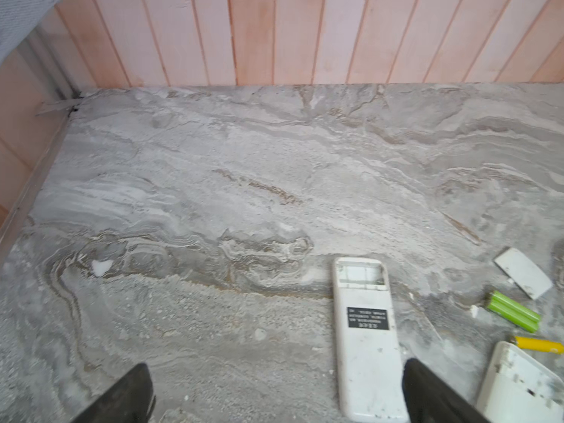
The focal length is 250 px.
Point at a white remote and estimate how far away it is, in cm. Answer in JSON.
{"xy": [367, 341], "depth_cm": 22.3}
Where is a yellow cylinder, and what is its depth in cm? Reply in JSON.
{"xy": [526, 343], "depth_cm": 23.6}
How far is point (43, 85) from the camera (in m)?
0.404
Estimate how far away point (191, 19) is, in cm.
38.2
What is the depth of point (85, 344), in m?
0.232
